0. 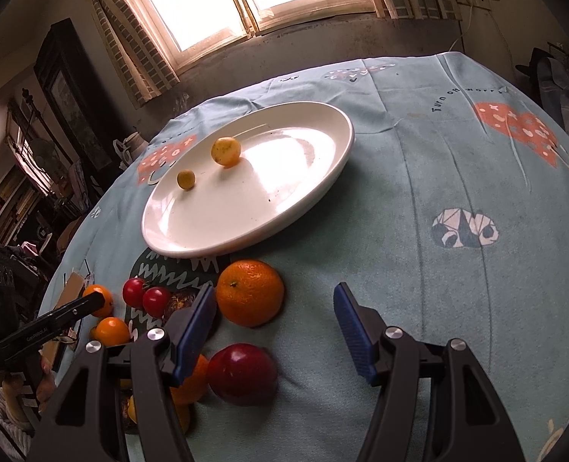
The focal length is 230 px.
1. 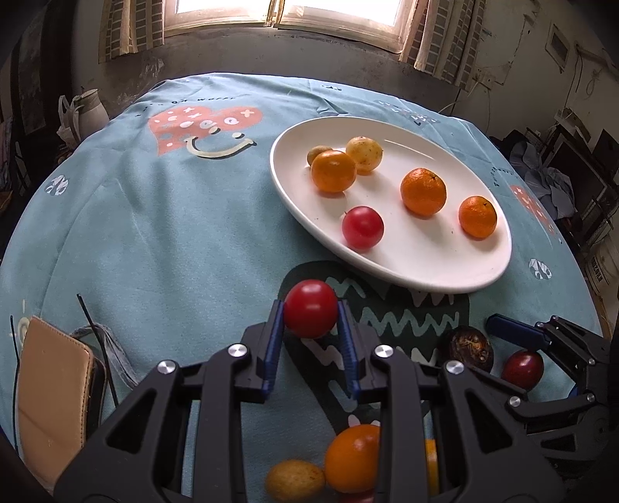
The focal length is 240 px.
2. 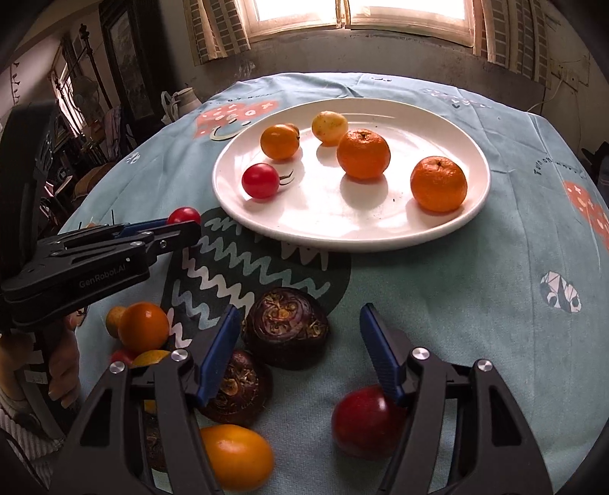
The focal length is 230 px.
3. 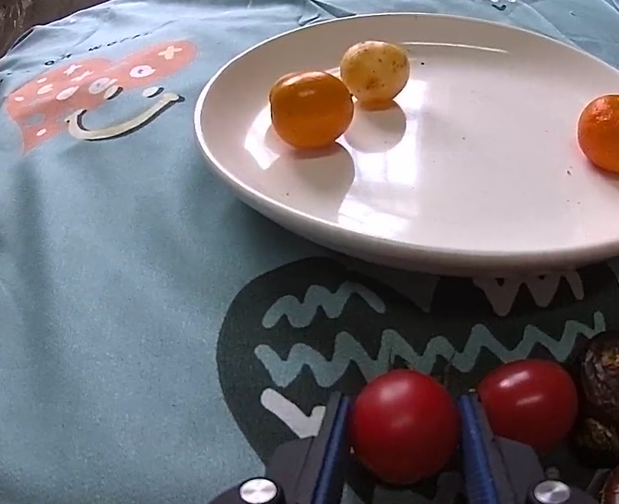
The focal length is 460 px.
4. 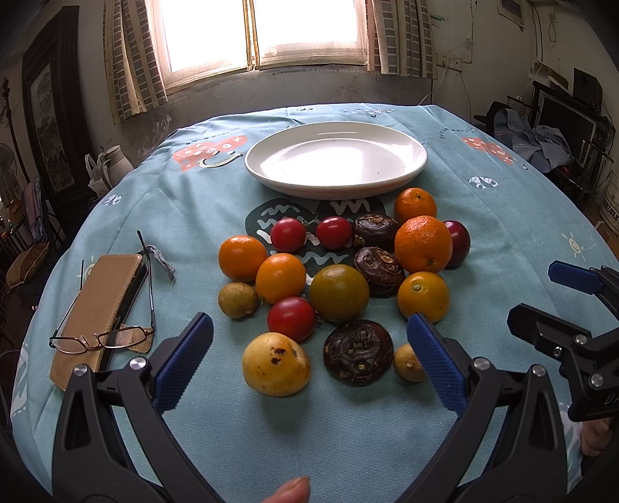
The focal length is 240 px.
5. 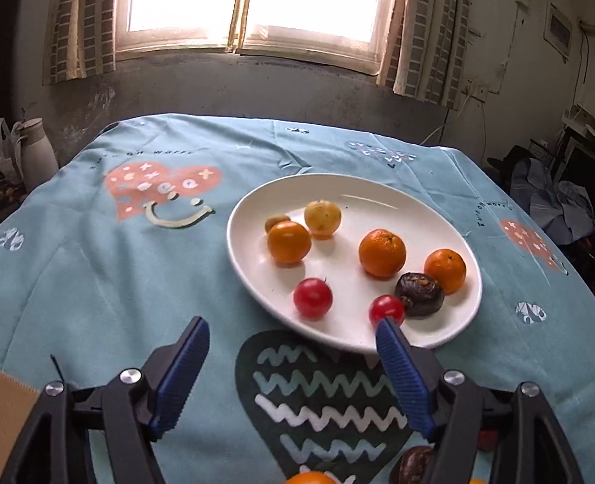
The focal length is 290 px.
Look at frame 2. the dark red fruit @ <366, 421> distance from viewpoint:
7 cm
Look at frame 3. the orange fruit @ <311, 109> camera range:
20 cm
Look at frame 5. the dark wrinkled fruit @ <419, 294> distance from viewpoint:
22 cm
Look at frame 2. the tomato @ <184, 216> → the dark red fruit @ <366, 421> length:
18 cm
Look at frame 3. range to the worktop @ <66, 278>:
17 cm
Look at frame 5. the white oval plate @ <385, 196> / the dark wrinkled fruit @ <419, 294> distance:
17 cm
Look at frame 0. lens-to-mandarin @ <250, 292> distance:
13 cm
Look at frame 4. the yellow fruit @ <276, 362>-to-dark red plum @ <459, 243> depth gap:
6 cm
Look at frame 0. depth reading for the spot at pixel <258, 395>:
10 cm
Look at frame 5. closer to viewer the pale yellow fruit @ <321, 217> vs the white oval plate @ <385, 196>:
The pale yellow fruit
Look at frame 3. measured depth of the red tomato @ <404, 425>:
10 cm
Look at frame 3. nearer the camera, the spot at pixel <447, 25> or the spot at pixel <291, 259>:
The spot at pixel <291, 259>
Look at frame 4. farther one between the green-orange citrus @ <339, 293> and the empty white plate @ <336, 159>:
The empty white plate
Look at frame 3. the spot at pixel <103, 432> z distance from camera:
13 cm
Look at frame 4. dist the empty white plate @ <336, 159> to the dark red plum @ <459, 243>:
23 cm
